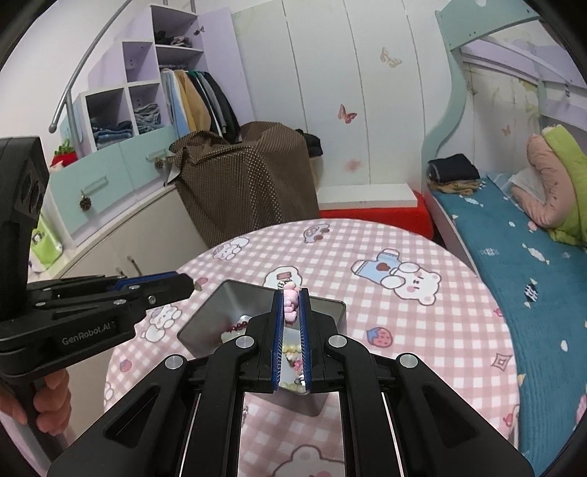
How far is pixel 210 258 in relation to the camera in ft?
1.451

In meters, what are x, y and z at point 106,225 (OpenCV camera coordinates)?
(-0.719, -0.072, 0.680)

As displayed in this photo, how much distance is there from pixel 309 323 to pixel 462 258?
0.984 metres

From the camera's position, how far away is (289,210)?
3.210ft

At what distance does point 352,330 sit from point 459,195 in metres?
1.259

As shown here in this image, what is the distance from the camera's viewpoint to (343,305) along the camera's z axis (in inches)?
7.72

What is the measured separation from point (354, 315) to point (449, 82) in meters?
1.623

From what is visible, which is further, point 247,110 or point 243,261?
point 247,110

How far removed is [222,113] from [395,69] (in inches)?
45.37

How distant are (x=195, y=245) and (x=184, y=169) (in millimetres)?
393

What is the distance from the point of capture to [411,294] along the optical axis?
0.865ft

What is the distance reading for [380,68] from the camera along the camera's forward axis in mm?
1020

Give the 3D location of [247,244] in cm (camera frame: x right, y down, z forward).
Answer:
(-8.6, 0.2, 46.0)

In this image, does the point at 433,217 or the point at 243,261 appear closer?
the point at 243,261

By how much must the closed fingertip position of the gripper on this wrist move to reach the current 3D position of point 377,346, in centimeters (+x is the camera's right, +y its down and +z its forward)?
(9.6, 7.6, 8.7)

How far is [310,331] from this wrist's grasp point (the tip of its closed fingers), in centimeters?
4.5

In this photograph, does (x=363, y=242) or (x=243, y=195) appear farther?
(x=243, y=195)

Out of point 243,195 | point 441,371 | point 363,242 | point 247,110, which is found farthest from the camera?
point 247,110

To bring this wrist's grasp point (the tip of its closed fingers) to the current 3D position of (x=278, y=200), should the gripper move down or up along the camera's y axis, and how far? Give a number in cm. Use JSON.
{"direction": "up", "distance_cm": 21.1}

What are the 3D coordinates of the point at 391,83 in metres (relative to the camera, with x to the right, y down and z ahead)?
(0.647, -1.019, 1.061)

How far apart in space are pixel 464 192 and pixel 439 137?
1.378ft

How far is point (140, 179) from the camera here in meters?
0.857

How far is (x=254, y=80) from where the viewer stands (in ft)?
4.153

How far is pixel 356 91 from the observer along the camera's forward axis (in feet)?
3.834

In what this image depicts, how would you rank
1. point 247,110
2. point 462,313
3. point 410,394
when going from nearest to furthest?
1. point 410,394
2. point 462,313
3. point 247,110

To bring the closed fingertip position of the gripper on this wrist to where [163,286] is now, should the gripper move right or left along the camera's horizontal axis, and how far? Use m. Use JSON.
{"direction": "left", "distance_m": 0.083}

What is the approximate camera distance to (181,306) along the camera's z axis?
1.091ft
